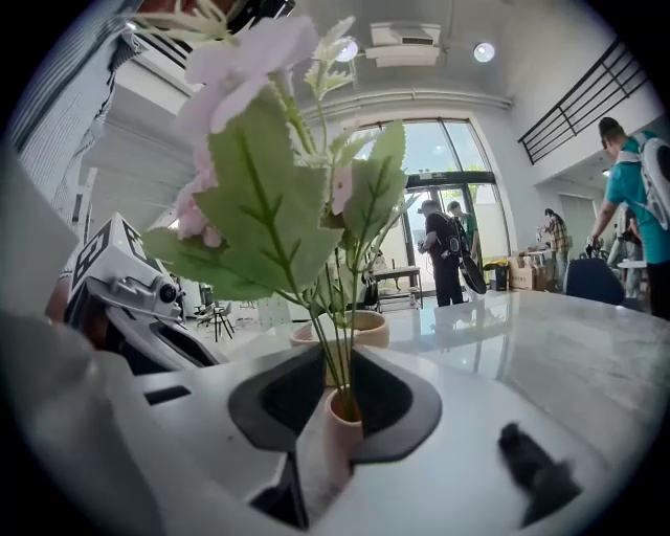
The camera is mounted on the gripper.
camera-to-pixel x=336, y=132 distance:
3.37 meters
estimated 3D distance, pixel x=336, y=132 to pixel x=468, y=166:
3.56 meters
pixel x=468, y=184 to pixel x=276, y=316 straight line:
5.62 meters
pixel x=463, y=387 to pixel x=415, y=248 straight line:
3.69 meters
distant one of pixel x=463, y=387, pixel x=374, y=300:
pixel x=374, y=300
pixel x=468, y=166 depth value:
2.99 meters
